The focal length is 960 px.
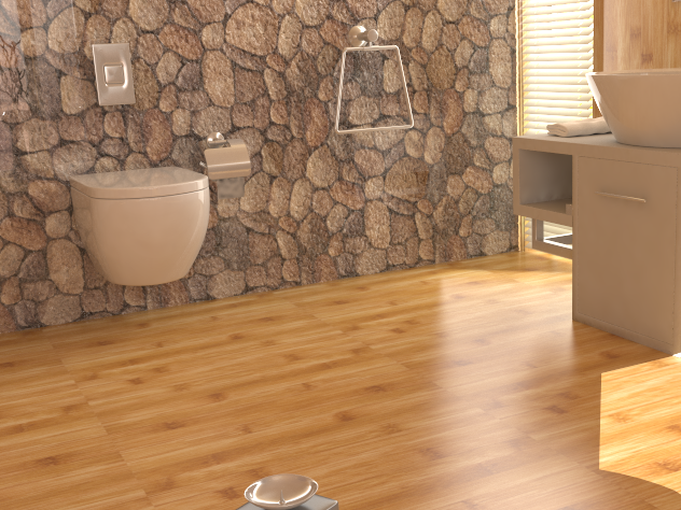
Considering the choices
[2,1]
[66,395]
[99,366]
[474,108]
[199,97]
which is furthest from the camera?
[474,108]

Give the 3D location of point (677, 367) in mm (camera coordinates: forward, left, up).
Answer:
(2543, -917, -306)

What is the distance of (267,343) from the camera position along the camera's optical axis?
3.00m

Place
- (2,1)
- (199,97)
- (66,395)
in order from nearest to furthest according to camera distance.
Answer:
(66,395) → (2,1) → (199,97)

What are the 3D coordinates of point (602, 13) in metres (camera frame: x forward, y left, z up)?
(3.46, -0.95, 0.88)

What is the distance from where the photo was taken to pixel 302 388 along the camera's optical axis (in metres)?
2.57

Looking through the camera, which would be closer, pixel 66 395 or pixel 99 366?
pixel 66 395

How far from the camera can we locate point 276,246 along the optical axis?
11.9 feet

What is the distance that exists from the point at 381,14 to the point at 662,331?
1678 millimetres

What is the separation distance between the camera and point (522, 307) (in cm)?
323

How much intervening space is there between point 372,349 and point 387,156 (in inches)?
43.8

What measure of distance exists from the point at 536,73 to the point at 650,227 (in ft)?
4.89

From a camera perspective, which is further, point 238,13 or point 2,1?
point 238,13

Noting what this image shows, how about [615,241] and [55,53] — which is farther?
[55,53]

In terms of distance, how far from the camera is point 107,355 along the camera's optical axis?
2.98 metres

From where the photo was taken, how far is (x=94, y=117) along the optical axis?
328cm

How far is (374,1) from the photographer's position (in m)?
3.63

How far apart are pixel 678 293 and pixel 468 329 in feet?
2.26

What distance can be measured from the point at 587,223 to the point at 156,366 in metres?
1.37

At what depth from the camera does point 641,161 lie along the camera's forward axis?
266 cm

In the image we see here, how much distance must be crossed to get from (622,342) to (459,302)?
0.70 meters

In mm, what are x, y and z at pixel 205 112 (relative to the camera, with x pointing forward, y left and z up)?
(3433, 474, 502)

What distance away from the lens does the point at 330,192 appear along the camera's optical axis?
3.68 m
